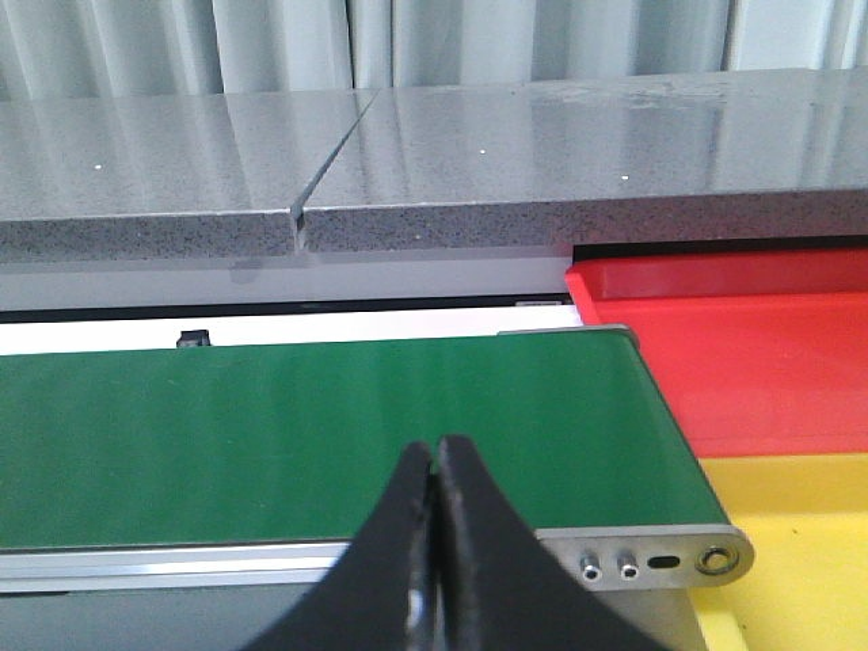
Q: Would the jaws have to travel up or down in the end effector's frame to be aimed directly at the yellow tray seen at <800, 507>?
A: Down.
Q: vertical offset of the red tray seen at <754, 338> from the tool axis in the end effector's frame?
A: 12.4 cm down.
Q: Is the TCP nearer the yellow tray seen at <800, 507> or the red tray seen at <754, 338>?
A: The yellow tray.
